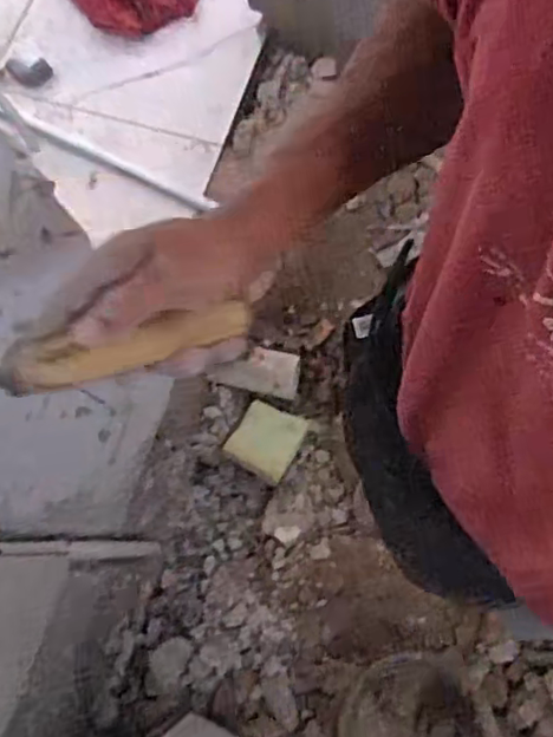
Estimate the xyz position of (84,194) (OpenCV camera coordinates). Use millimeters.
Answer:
(-343, -325, 1355)

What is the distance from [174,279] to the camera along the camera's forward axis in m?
0.388

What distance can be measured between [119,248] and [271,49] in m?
1.267

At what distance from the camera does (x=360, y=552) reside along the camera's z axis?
1317 millimetres

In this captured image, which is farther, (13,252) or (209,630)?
(209,630)

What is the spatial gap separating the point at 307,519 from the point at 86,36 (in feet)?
3.584

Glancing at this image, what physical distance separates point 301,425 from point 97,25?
947 mm

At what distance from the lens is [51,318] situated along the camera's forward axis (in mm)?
737

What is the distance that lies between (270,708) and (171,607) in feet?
0.838

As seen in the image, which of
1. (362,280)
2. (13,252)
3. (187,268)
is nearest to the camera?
(187,268)

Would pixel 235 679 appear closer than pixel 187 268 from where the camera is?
No

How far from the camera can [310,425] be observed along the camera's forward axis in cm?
145.7

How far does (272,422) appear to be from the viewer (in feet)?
4.779

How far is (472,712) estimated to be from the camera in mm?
1141

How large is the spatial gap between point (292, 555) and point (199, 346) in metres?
1.012

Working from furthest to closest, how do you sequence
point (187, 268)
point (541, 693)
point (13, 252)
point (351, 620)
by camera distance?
1. point (351, 620)
2. point (541, 693)
3. point (13, 252)
4. point (187, 268)

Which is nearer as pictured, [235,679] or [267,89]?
[235,679]

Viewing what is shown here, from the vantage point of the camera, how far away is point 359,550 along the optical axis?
1.319 metres

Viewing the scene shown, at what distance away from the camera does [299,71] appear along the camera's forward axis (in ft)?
4.919

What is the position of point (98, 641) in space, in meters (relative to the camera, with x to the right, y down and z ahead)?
(-0.301, 0.483, 1.348)

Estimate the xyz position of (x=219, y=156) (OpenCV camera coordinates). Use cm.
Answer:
(-10.6, -42.9, 143.0)

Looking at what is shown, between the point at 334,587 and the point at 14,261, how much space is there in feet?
2.881

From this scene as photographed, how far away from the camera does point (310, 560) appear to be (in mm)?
1333
